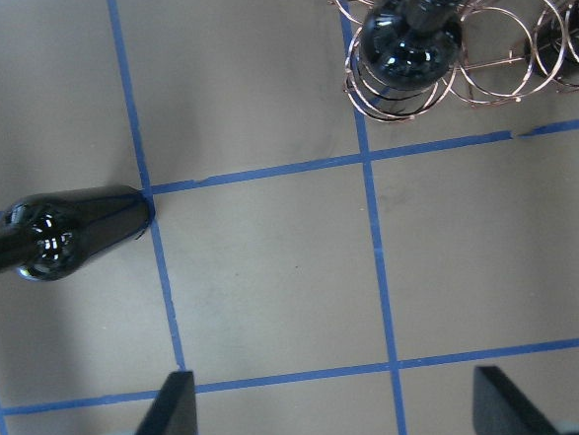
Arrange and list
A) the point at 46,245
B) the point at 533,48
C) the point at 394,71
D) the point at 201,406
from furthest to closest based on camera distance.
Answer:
the point at 201,406, the point at 533,48, the point at 46,245, the point at 394,71

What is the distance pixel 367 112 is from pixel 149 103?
23.6 cm

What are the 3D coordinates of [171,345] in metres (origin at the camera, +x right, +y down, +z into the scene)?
(-0.139, 0.150, 0.543)

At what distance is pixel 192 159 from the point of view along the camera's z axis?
20.02 inches

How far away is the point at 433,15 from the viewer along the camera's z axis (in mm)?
249

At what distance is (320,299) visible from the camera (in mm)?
522

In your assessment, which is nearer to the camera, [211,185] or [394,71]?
[394,71]

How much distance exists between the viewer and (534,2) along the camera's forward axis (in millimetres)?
460

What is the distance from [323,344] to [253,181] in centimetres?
20.3

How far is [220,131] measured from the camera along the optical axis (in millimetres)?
502

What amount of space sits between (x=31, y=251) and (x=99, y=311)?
226mm

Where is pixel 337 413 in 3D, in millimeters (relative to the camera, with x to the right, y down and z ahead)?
(57, 230, 541)

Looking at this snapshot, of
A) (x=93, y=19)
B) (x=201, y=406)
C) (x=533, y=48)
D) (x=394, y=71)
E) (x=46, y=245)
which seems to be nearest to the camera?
(x=394, y=71)

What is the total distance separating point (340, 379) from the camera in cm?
53.4

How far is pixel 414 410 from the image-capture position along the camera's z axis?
53.3cm

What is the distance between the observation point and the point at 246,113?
1.630 ft

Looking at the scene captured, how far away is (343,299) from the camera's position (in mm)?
520

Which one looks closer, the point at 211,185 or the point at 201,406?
the point at 211,185

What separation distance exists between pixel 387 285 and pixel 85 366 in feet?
1.215

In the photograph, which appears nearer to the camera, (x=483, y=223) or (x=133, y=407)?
(x=483, y=223)

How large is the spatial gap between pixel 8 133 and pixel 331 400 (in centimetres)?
48.0

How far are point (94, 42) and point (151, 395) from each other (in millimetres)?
408

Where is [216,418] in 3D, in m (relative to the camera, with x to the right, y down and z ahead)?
(-0.087, 0.240, 0.552)
